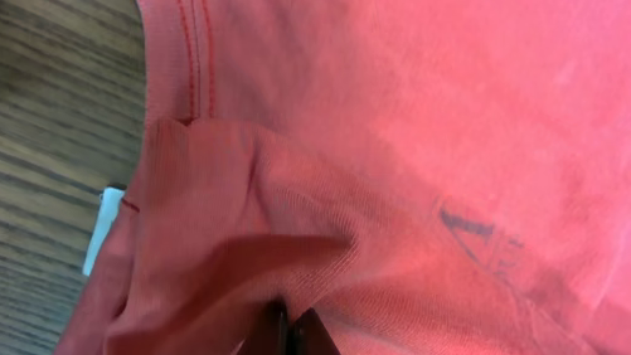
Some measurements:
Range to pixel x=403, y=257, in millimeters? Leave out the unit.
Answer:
146
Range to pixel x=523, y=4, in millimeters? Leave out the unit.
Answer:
145
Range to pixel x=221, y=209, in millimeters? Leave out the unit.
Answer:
133
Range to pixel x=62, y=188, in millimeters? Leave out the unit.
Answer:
130
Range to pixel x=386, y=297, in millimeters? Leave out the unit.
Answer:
146
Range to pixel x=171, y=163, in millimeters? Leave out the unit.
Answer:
130
